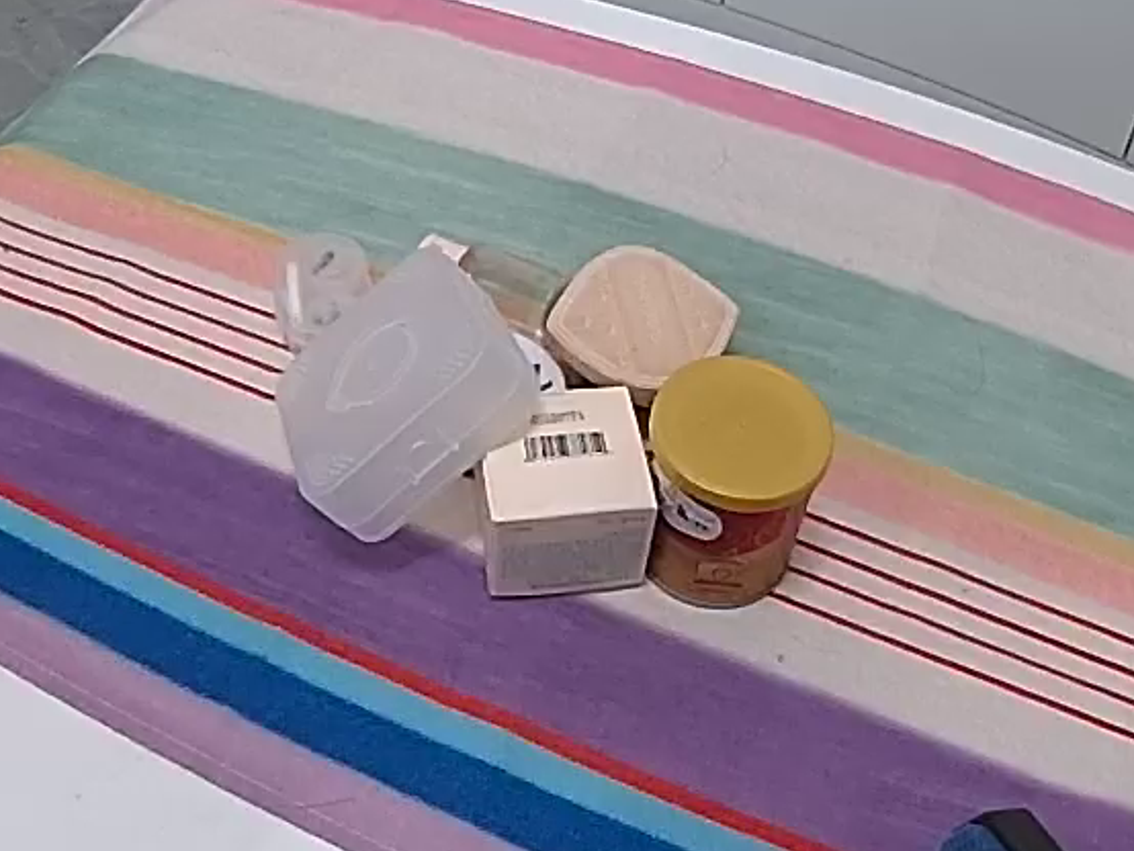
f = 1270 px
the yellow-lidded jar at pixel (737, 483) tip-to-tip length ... 8 centimeters
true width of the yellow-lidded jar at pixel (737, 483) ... 5 centimeters
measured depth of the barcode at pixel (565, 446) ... 40 centimeters
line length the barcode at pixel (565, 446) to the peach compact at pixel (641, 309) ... 8 centimeters
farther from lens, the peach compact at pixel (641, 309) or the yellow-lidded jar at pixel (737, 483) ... the peach compact
